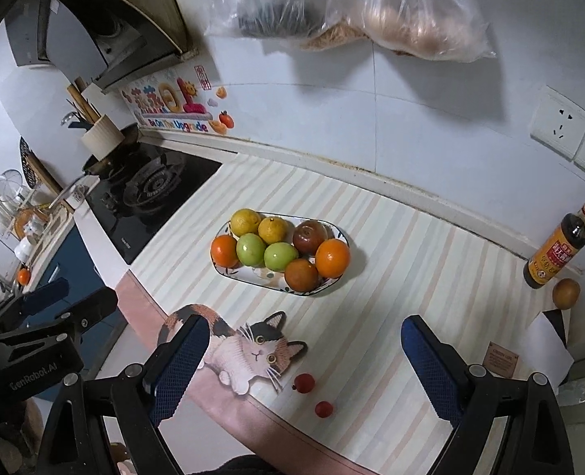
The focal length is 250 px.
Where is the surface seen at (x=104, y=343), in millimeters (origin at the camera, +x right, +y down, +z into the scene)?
(-1250, 673, 1208)

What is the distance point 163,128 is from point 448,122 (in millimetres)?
1095

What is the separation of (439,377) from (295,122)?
0.562 m

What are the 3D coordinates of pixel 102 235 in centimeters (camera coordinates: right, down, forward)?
(-65.9, -1.6, 69.4)

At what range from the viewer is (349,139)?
1.597 ft

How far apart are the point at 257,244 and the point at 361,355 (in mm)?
263

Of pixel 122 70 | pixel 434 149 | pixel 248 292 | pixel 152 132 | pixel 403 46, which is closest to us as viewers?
pixel 403 46

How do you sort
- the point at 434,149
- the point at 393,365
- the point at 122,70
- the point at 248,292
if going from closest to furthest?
the point at 393,365, the point at 434,149, the point at 248,292, the point at 122,70

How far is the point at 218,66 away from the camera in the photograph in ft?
1.642

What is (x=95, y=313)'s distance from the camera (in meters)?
0.119

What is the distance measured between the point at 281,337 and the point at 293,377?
0.072 m

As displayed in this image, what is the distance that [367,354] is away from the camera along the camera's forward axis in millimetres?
357

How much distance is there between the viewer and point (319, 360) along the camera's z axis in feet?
1.210

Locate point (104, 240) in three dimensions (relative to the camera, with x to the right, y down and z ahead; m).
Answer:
(-0.631, 0.002, 0.674)

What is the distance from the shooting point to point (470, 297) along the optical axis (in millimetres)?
363

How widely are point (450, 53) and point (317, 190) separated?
0.431m

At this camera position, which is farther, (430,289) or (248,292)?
(248,292)

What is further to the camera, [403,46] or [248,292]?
[248,292]

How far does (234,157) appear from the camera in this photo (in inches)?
29.02

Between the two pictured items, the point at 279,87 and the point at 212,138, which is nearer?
the point at 279,87

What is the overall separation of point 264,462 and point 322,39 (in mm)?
663

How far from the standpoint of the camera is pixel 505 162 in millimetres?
290

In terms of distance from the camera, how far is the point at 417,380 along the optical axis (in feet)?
1.023
